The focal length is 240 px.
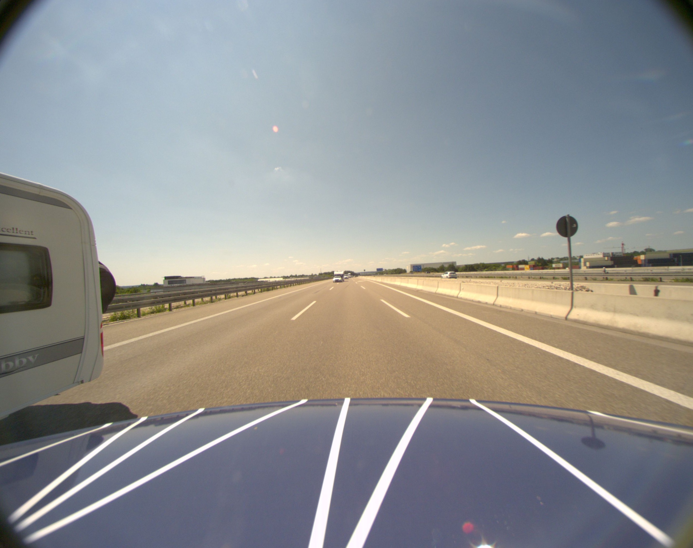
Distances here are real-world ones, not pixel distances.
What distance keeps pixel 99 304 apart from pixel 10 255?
908 millimetres

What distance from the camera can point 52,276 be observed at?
2.51m

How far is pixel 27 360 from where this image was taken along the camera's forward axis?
2.25 metres

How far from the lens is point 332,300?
1580cm

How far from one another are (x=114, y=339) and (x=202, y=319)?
7.92m

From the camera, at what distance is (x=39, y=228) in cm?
239

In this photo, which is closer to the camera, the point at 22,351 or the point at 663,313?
the point at 22,351

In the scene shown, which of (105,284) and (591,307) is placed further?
(591,307)

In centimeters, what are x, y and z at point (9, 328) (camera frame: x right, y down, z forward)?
(-300, 46, 215)

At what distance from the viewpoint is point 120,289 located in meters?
3.23

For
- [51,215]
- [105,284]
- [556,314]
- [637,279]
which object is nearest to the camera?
[51,215]

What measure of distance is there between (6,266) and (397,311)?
1016 cm

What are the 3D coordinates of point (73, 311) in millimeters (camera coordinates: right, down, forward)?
(-2977, 375, 2645)

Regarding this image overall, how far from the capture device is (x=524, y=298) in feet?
29.0

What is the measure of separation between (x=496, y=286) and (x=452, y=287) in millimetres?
2809

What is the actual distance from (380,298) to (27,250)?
15084mm

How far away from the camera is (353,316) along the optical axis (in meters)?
9.60

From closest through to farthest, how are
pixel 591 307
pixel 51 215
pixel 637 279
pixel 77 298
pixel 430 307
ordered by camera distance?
pixel 51 215, pixel 77 298, pixel 591 307, pixel 430 307, pixel 637 279

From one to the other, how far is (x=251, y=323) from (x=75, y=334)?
20.8 feet

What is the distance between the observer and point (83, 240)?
109 inches

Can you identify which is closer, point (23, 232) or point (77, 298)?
point (23, 232)

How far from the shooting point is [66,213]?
2.60m

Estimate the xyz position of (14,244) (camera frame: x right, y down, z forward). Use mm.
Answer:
(-3025, -288, 2207)
